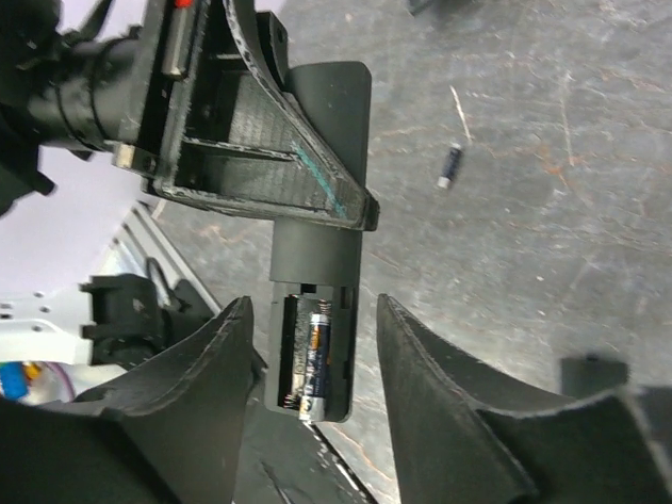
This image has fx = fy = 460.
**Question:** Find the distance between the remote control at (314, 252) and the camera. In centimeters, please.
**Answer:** 18.9 cm, roughly.

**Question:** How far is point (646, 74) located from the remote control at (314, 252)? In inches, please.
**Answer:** Approximately 12.5 in.

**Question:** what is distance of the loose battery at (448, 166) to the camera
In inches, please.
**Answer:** About 16.3 in from the camera.

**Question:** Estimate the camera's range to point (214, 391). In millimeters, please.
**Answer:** Maybe 88 mm.

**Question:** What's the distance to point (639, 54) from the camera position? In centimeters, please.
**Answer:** Point (639, 54) sits about 35.7 cm away.

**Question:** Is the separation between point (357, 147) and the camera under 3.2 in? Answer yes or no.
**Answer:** No

